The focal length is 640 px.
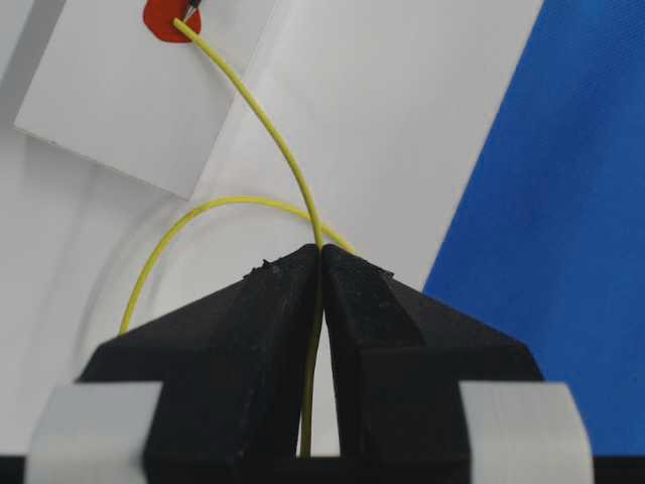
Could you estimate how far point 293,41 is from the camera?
0.221 metres

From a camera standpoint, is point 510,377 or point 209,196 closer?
point 510,377

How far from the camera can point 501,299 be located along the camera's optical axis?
249 millimetres

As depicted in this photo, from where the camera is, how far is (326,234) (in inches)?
9.03

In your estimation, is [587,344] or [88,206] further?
[587,344]

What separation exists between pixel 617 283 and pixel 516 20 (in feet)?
0.365

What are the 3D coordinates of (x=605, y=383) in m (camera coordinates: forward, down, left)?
(0.261, 0.060, -0.120)

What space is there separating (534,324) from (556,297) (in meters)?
0.014

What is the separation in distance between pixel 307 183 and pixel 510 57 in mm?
90

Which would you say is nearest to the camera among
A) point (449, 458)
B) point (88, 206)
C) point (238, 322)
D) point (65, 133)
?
point (449, 458)

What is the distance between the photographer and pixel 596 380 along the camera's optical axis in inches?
10.24

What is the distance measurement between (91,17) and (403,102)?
10.8 centimetres

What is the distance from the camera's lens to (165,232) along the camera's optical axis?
21.6cm

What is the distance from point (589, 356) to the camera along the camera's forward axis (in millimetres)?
258

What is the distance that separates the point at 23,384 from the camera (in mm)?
210

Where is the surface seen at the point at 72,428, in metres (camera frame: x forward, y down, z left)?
(0.065, 0.019, 0.024)

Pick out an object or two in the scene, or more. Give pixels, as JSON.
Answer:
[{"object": "yellow solder", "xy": [293, 171]}]

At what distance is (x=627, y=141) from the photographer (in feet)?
0.827
